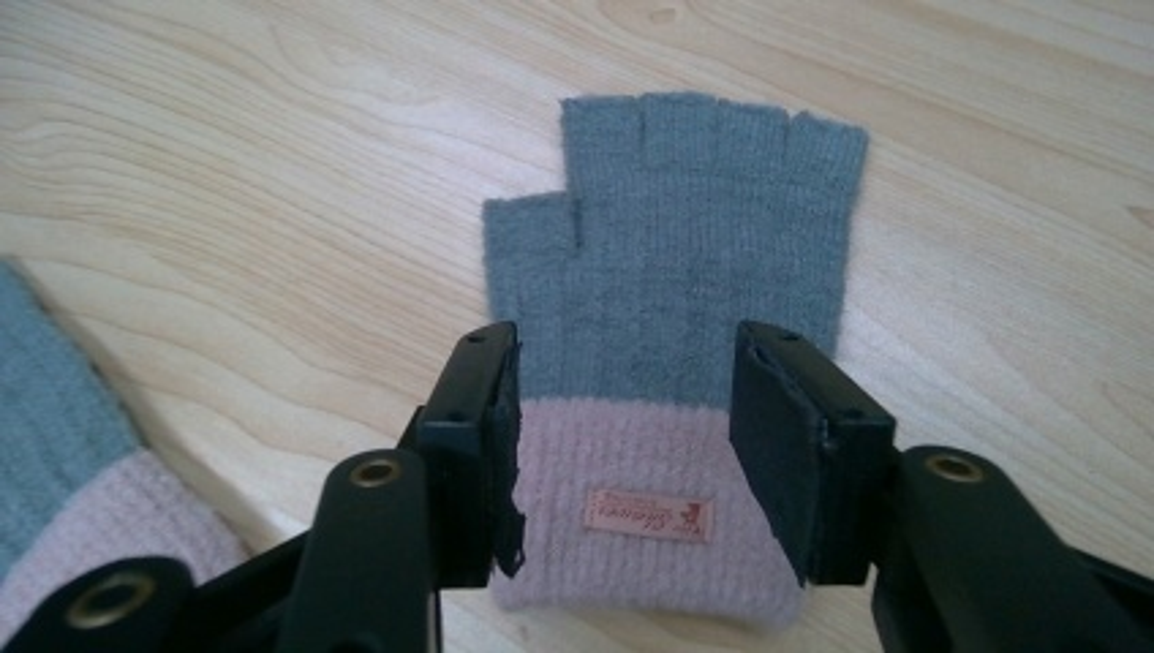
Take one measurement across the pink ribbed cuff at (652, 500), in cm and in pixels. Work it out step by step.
Physical size ≈ 5.4 cm
Edges: (646, 608), (659, 407)
Size in the image = sqrt((659 - 646)^2 + (608 - 407)^2) = 201 px
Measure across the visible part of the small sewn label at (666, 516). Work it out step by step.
Physical size ≈ 3.4 cm
Edges: (587, 508), (712, 522)
Size in the image = sqrt((712 - 587)^2 + (522 - 508)^2) = 126 px
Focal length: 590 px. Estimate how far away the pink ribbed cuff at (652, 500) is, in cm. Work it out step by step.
Distance from the camera = focal length * physical size / size in the image = 590 * 5.4 / 201 = 15.9 cm
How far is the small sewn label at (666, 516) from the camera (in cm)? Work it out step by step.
Distance from the camera = focal length * physical size / size in the image = 590 * 3.4 / 126 = 15.9 cm
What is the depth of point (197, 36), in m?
0.224
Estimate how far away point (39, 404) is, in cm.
18.0
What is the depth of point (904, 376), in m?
0.168
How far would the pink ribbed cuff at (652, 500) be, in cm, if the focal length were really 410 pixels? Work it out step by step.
Distance from the camera = focal length * physical size / size in the image = 410 * 5.4 / 201 = 11.0 cm
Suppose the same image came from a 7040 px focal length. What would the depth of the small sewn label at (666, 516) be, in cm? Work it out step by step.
Distance from the camera = focal length * physical size / size in the image = 7040 * 3.4 / 126 = 190.0 cm
